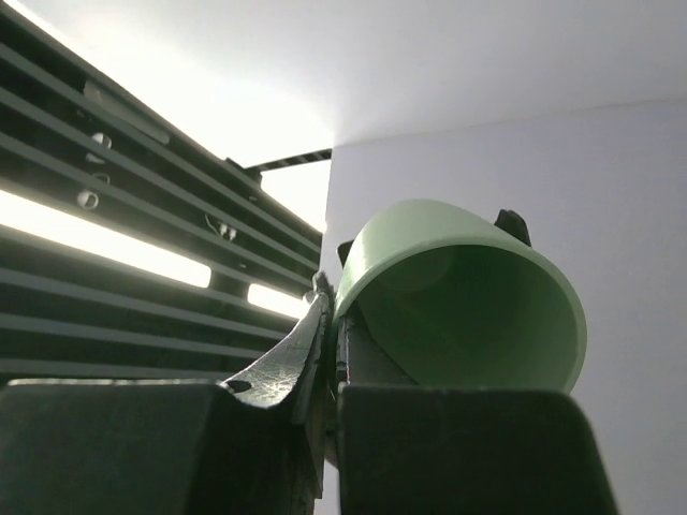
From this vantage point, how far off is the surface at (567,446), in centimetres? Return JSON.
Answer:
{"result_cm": 3.0}
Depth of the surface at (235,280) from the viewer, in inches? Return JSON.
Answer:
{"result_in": 99.9}
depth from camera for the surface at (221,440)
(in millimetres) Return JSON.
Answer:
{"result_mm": 41}
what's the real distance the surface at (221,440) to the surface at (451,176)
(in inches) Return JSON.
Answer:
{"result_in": 40.7}
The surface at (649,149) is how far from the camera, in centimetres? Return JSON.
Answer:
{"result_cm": 85.1}
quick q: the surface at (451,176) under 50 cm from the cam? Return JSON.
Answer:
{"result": false}
